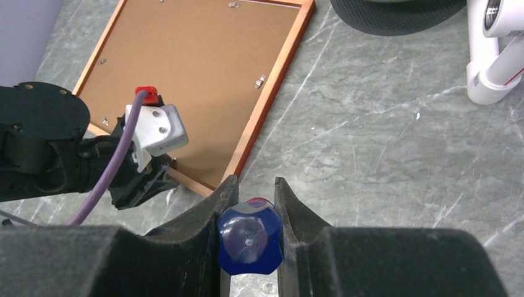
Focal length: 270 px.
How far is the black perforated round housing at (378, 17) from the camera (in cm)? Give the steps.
True size ~ 13.7 cm
Opposite edges: (340, 17), (448, 17)
Apparent size = 448 - 340 = 108 px
Depth = focal length * true size / apparent size = 270 * 13.7 / 108 = 34.2 cm
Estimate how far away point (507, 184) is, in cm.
27.9
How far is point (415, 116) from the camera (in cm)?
32.6
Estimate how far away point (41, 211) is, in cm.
53.4
